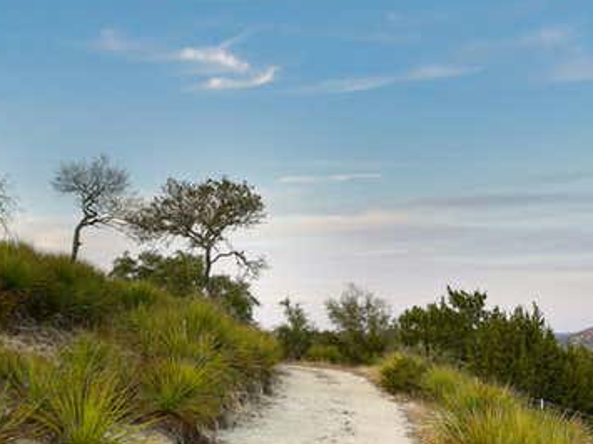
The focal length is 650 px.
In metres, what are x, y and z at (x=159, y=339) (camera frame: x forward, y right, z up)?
(11.62, -2.48, -2.14)

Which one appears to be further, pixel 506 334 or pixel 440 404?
pixel 506 334

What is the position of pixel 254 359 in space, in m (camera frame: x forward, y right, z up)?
(14.99, -0.97, -3.23)

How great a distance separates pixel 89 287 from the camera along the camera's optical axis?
1401cm

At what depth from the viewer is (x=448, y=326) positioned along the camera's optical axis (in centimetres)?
3003

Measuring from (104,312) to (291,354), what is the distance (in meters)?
30.1

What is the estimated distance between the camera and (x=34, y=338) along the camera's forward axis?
38.0 ft

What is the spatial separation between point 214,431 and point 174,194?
105 feet

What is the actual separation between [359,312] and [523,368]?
30.8m

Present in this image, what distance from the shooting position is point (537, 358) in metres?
22.7

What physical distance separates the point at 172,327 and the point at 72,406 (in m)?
6.45

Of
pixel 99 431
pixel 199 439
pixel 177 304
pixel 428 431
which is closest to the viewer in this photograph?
pixel 99 431

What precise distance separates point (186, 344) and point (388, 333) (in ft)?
124

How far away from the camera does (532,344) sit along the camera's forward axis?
23406mm

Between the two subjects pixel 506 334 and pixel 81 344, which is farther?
pixel 506 334

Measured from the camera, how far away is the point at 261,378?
49.3 ft

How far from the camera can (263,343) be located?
17.3 meters

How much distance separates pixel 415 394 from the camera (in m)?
17.8

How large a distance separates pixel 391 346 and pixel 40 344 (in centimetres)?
2706

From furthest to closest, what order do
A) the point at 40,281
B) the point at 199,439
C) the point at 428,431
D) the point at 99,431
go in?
the point at 40,281 > the point at 428,431 > the point at 199,439 > the point at 99,431

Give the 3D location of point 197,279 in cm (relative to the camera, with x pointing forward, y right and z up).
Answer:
(3648, -558, -329)

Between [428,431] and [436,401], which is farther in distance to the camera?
[436,401]

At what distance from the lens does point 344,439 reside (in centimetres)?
1062
